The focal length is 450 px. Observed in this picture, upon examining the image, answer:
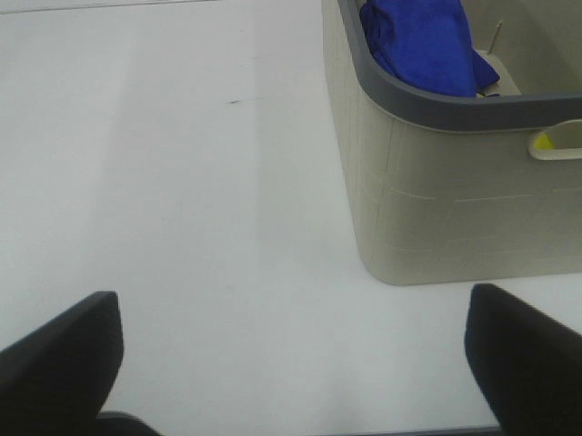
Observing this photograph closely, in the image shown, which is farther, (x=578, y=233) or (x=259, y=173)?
(x=259, y=173)

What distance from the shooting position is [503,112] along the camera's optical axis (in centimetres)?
21.0

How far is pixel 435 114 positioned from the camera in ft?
0.70

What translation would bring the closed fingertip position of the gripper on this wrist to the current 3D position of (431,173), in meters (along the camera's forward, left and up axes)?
(0.135, -0.078, 0.047)

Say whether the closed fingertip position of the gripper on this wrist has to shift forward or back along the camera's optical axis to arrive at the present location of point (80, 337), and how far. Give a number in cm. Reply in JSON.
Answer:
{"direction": "back", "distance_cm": 2.3}

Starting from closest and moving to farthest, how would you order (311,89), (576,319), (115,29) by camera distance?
1. (576,319)
2. (311,89)
3. (115,29)

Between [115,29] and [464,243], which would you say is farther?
[115,29]

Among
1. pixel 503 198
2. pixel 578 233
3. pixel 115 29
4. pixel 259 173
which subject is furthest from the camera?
pixel 115 29

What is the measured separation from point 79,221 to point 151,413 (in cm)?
20.2

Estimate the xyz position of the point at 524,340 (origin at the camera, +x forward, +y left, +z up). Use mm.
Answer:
(96, -48, -29)

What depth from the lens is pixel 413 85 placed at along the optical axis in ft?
1.27

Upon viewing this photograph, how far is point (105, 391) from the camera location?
11.0 centimetres

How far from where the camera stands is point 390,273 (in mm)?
372

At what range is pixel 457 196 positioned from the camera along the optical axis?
273 mm

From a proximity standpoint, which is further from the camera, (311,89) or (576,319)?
(311,89)

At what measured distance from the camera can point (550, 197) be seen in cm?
27.8

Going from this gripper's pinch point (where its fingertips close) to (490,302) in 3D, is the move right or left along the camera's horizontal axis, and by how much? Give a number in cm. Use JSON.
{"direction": "right", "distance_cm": 4.7}

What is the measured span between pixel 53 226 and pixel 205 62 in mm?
282

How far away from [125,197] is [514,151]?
0.36 m

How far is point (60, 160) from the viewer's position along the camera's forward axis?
49.4 centimetres

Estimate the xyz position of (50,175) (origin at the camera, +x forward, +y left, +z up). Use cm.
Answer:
(48.1, 25.2, 2.8)

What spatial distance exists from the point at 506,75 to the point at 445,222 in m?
0.34

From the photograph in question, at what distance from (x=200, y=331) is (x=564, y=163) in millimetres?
283

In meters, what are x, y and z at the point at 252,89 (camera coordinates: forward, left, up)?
(0.556, 0.047, 0.138)

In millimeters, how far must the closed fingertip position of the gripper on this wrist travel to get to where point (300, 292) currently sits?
273

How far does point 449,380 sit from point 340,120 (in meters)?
0.23

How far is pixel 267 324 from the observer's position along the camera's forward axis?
1.224 feet
